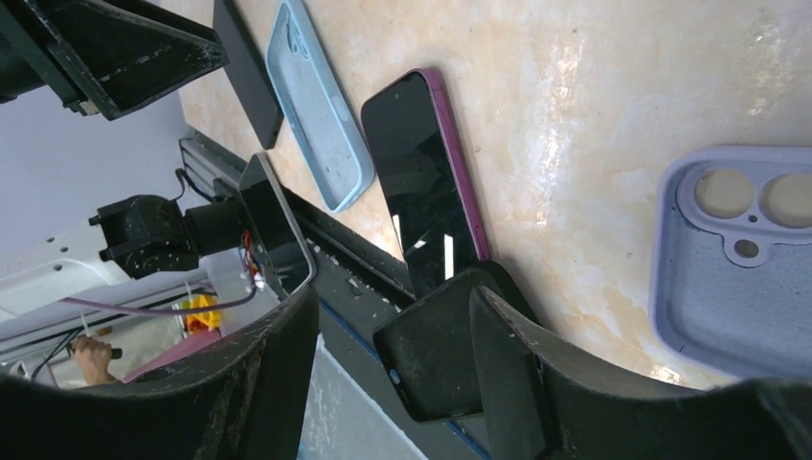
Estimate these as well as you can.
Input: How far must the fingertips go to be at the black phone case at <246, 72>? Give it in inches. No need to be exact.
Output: 13 inches
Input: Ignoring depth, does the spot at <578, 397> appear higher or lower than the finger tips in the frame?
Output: lower
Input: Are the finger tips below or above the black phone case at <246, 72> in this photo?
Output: below
